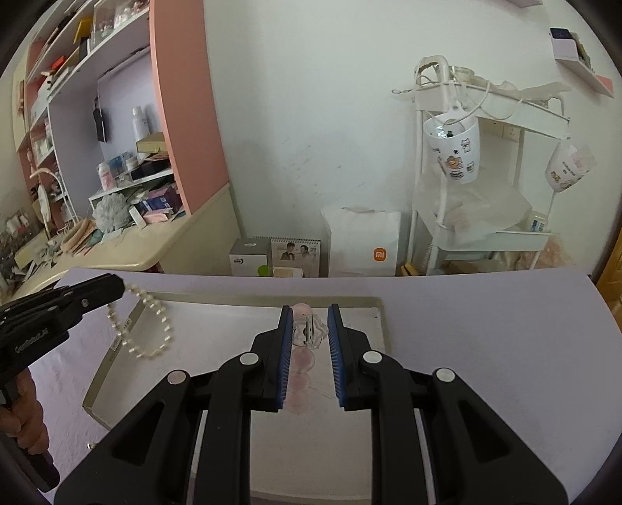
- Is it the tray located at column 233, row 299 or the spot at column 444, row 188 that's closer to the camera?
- The tray located at column 233, row 299
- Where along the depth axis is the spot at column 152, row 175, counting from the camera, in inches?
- Around 20.5 in
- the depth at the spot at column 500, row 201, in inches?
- Around 14.0 in
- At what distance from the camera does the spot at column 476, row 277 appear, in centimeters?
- Around 26.3 cm
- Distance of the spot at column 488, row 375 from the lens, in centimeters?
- Around 15.9 cm
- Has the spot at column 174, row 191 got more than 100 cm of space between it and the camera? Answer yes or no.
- No
